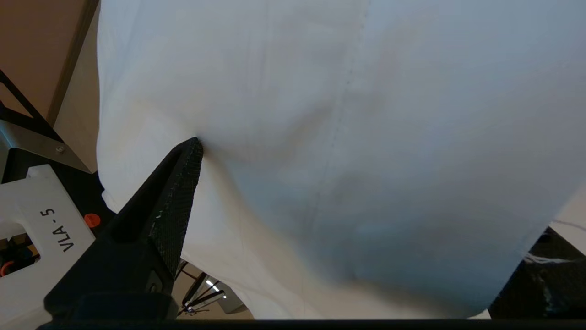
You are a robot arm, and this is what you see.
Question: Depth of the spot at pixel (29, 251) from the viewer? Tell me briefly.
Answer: 16.4 in, roughly.

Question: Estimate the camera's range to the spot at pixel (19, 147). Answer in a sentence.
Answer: The depth is 16.0 in.

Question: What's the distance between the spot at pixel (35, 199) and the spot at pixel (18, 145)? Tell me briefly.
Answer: Best guess: 3.6 in.

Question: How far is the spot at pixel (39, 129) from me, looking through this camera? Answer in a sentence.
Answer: I'd estimate 17.3 in.

